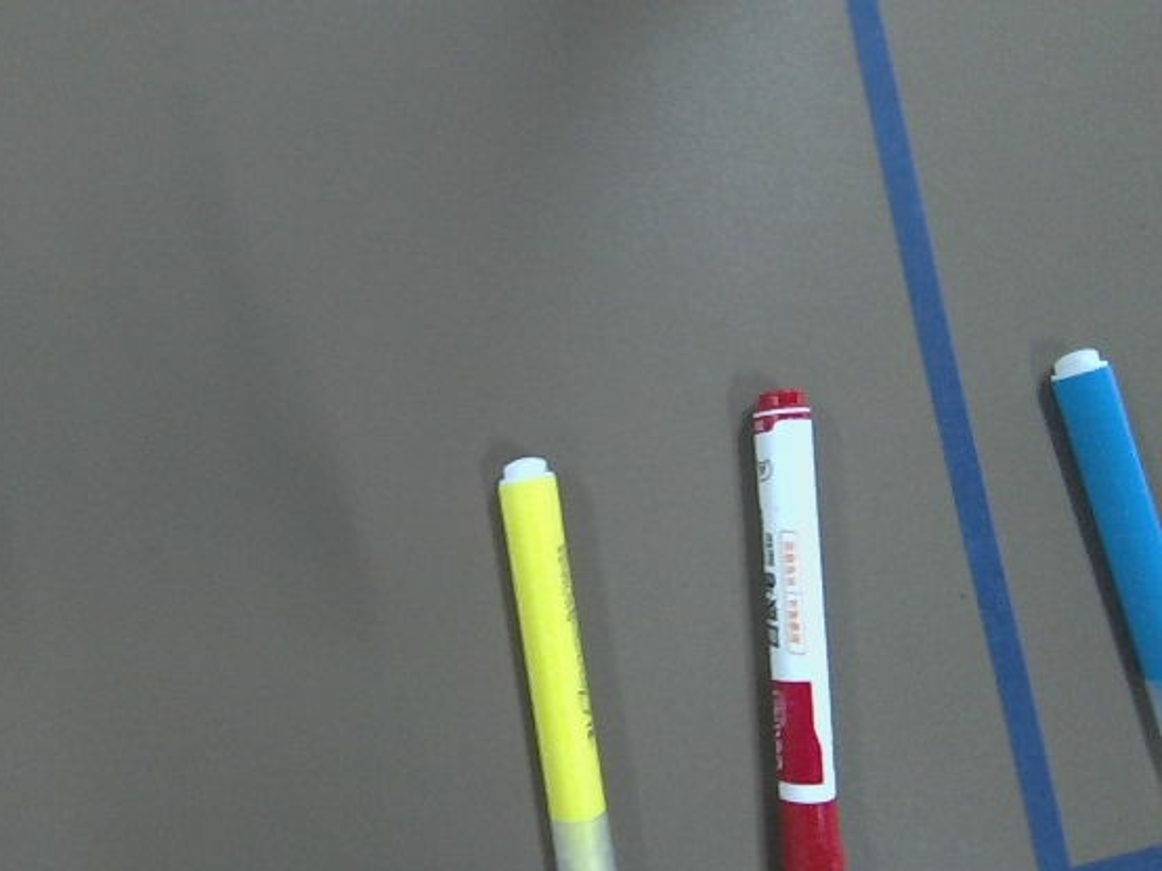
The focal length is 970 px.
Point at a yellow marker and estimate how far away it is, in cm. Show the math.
Location: (529, 502)
Edges: (534, 709), (588, 701)
Size in the image = sqrt((588 - 534)**2 + (709 - 701)**2) = 55 px
Real size ~ 1.5 cm
Depth = focal length * real size / size in the image = 970 * 1.5 / 55 = 26.5 cm
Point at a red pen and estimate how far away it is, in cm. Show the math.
Location: (781, 420)
Edges: (769, 656), (826, 651)
Size in the image = sqrt((826 - 769)**2 + (656 - 651)**2) = 57 px
Real size ~ 1.5 cm
Depth = focal length * real size / size in the image = 970 * 1.5 / 57 = 25.5 cm
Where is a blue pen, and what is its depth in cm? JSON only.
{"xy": [1085, 387], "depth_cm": 27.9}
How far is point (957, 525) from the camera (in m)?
0.287
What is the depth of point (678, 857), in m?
0.276
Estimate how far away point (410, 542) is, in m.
0.275
